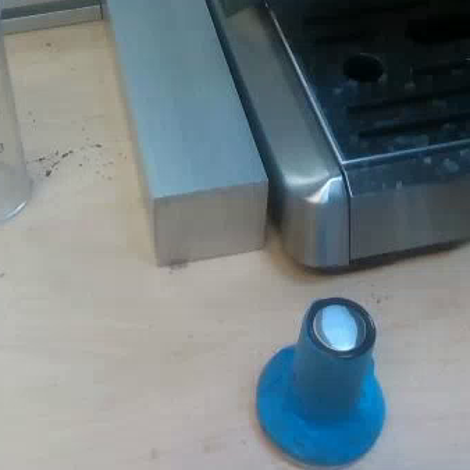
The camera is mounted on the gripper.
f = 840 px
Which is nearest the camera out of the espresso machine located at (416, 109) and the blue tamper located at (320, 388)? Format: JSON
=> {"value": "blue tamper"}
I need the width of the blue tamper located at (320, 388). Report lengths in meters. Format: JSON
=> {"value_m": 0.048}
